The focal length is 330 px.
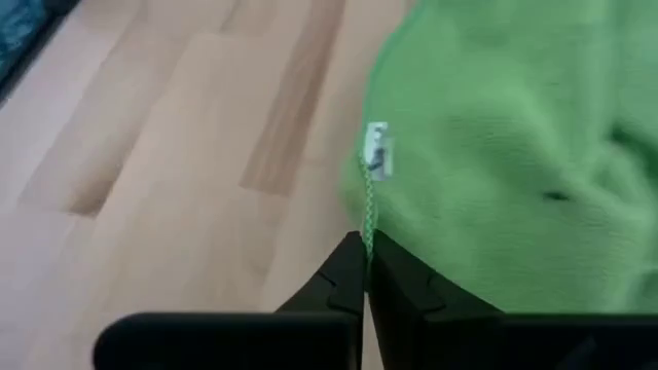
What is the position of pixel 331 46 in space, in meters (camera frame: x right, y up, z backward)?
(0.001, 0.085, -0.200)

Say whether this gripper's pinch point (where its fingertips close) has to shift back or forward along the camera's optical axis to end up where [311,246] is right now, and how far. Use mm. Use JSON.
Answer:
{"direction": "forward", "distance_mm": 44}

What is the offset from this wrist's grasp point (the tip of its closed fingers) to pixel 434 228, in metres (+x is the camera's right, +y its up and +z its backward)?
(0.034, 0.001, -0.033)

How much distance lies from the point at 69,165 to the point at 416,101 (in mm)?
185

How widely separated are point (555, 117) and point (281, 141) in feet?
0.448

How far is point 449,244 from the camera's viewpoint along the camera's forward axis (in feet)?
0.461

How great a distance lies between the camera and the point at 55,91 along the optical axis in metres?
0.195

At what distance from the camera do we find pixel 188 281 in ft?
0.490

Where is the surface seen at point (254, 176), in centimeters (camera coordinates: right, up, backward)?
(-3.8, 0.6, -16.9)

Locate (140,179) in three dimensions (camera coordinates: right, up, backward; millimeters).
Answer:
(-98, 5, -170)

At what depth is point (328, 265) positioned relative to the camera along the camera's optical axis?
0.255ft

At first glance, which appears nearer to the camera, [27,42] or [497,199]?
[497,199]

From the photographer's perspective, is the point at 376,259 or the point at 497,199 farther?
the point at 497,199

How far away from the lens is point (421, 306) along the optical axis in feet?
0.196

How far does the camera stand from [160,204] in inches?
6.48

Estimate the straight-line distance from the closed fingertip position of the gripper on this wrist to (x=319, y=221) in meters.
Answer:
0.051

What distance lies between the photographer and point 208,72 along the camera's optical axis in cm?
19.6

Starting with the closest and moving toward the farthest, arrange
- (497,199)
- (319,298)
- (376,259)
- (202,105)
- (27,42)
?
(319,298), (376,259), (497,199), (202,105), (27,42)

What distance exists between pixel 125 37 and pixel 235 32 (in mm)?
71

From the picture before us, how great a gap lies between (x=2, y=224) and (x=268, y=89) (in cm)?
14.9

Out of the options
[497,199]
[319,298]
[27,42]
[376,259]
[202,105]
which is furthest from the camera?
[27,42]

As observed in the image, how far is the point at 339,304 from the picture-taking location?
6.0cm

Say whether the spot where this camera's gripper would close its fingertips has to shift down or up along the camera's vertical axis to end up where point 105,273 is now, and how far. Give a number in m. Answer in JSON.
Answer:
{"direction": "down", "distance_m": 0.021}

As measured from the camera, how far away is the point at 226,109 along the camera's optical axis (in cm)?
18.5

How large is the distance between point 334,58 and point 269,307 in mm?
142

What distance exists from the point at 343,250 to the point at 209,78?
0.153 metres

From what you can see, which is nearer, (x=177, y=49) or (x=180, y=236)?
(x=180, y=236)
